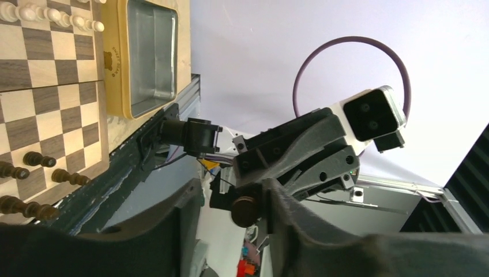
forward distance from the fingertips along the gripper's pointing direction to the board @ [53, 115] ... 13.0 centimetres
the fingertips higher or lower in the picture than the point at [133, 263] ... Higher
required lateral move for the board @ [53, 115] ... Left
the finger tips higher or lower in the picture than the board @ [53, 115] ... Lower
